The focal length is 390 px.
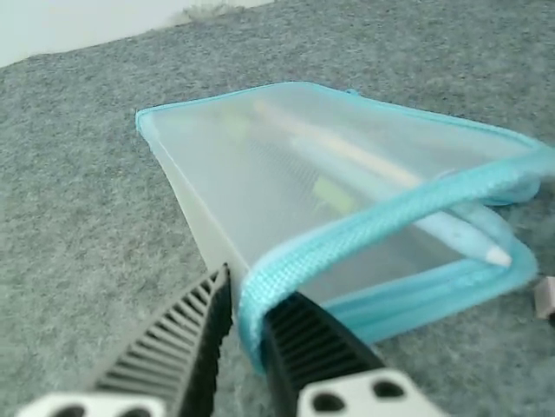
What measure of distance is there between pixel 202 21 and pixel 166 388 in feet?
1.229

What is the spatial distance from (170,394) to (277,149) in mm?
159

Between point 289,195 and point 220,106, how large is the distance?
0.398 ft

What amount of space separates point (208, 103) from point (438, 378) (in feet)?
0.723

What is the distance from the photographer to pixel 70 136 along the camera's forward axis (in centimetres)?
29.6

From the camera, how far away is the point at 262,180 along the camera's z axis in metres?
0.194

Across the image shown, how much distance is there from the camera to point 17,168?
0.281 m

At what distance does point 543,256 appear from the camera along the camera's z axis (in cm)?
20.6

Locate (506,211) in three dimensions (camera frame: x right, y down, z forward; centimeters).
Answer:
(13.0, 0.1, 22.3)

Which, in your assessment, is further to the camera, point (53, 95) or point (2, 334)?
point (53, 95)

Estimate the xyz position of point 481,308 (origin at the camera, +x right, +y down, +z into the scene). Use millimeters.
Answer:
(100, 48, 192)

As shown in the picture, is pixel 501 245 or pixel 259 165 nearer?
pixel 501 245

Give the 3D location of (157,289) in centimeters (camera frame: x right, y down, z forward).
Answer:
(-6.5, 4.3, 21.4)

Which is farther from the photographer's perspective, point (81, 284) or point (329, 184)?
point (81, 284)

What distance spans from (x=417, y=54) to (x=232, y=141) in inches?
7.37

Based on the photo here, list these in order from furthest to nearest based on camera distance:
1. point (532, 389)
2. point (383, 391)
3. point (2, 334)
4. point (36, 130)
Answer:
point (36, 130) > point (2, 334) > point (532, 389) > point (383, 391)

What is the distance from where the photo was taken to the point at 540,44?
311 millimetres

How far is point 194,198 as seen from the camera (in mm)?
190

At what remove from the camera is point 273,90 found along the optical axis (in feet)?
0.948

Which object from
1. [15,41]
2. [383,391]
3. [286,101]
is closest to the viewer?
[383,391]

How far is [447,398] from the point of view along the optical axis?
0.560 ft

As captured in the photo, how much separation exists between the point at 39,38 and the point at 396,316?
1.281 feet

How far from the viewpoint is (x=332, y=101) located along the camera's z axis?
0.860 ft
